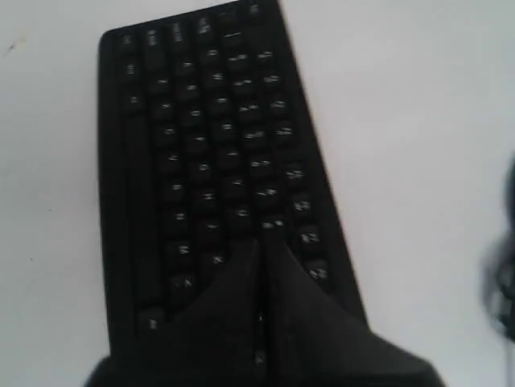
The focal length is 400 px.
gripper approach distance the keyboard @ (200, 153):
14.0 cm.
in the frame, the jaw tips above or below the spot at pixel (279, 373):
Above.
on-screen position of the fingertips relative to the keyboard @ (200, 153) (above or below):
Below.
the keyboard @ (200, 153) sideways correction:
Left 3.6 cm.
